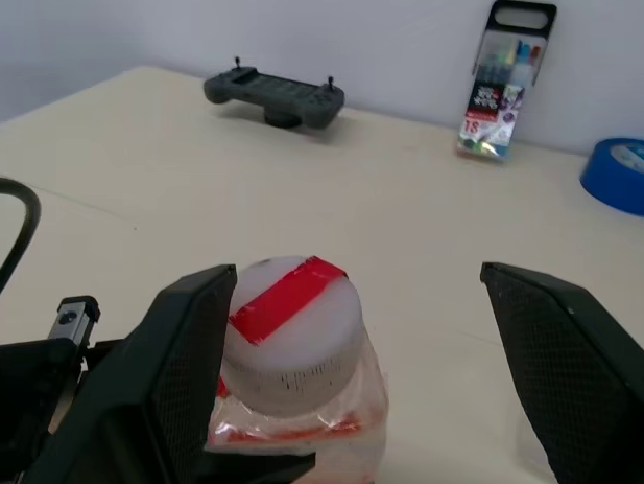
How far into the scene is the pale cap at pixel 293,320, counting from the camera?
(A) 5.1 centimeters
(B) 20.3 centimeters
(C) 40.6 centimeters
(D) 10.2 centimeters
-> (D)
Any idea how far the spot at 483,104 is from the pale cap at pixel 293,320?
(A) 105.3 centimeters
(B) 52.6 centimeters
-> (B)
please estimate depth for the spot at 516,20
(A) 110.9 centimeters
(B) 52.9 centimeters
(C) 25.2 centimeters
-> (B)
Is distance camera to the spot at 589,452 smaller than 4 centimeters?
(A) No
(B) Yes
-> (A)
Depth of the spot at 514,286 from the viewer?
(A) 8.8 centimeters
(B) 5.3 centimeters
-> (A)
